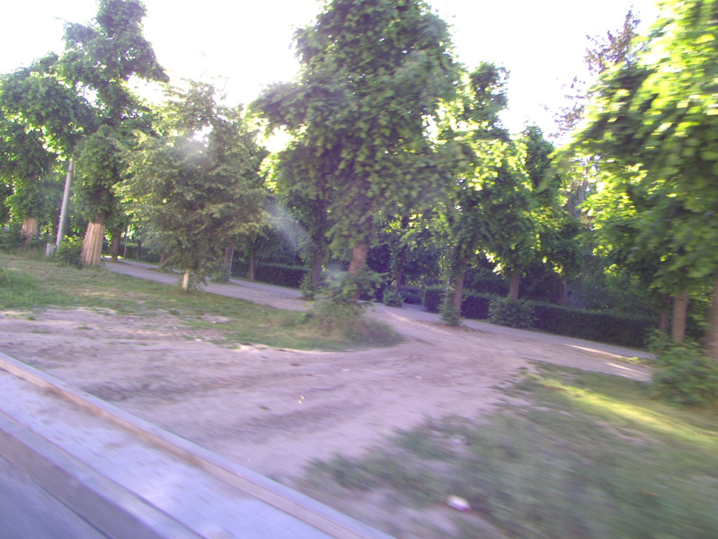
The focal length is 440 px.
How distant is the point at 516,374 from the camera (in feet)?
27.3

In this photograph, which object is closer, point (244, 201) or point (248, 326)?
point (248, 326)

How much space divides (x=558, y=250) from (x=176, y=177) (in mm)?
16917

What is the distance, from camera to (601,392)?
7.32 m

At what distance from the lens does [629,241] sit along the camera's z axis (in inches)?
479

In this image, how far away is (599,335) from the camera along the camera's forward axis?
23661mm

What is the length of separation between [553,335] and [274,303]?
13.2 metres

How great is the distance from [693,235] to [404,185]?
5.81 metres

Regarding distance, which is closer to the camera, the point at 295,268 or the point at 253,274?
the point at 253,274

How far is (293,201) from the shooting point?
18797mm

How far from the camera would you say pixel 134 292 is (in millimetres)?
13583

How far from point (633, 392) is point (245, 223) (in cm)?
1219

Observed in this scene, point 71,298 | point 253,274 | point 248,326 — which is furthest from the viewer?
point 253,274

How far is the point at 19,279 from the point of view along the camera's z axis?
13.1 m

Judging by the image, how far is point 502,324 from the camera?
2199 cm

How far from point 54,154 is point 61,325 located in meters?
14.4

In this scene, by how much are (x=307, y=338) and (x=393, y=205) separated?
11.9ft

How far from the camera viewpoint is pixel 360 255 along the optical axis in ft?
36.0

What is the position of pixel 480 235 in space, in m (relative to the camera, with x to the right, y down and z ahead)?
(4.20, -1.13, 15.05)

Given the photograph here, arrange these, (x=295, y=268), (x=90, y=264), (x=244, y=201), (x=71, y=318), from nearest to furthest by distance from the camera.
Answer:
(x=71, y=318) < (x=244, y=201) < (x=90, y=264) < (x=295, y=268)

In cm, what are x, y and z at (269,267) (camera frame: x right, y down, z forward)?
(-804, -20, 4078)

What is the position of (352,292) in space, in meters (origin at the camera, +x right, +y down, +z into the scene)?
(-0.13, 0.53, 10.50)

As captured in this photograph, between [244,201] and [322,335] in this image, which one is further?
[244,201]
